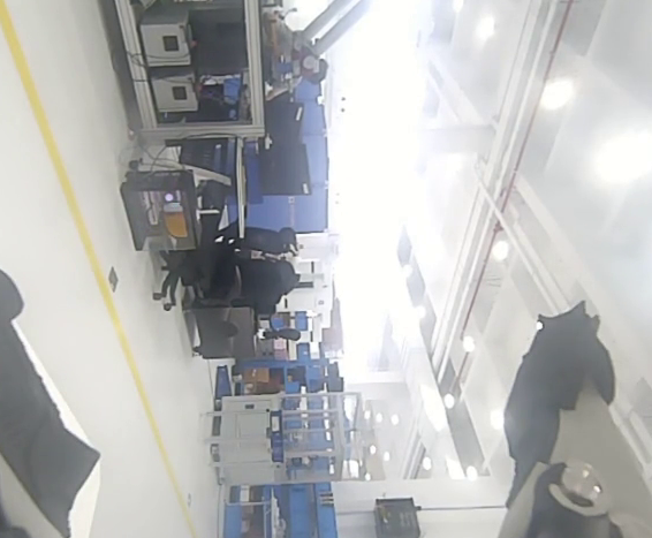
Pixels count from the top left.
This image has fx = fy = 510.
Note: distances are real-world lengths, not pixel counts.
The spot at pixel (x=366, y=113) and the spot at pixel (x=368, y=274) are 6 feet apart.
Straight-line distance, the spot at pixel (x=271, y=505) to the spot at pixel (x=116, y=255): 14 feet.
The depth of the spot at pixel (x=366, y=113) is 20 feet.
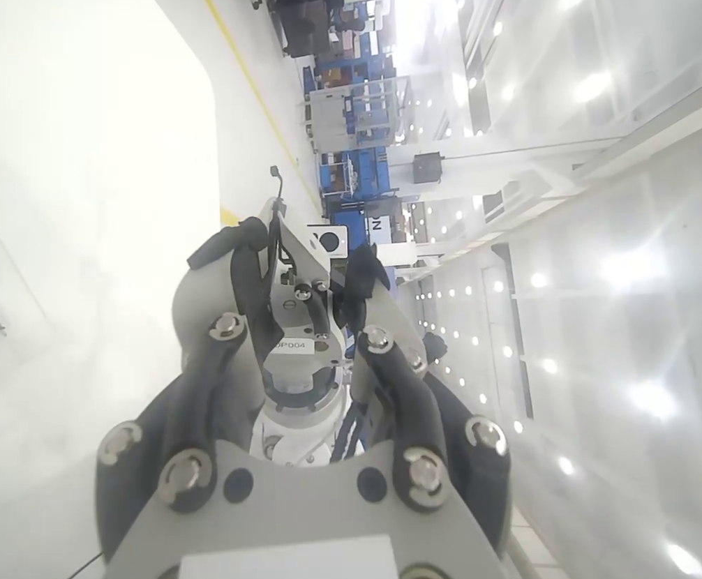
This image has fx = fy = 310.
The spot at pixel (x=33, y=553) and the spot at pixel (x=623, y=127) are 20 feet apart.
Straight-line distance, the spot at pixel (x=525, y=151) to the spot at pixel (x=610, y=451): 15 feet.
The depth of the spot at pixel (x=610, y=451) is 15 feet.
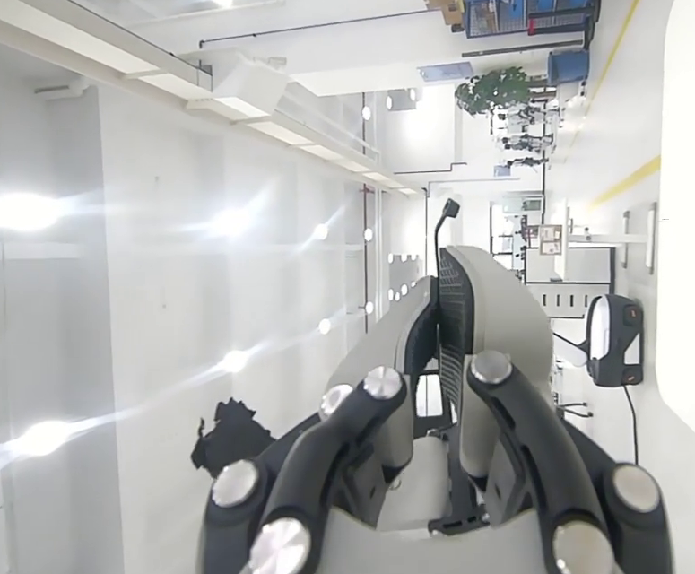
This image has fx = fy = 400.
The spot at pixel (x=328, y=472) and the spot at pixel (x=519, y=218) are 24 feet apart.
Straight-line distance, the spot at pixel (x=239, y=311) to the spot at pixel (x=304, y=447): 19 feet.
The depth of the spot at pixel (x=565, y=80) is 14 feet.
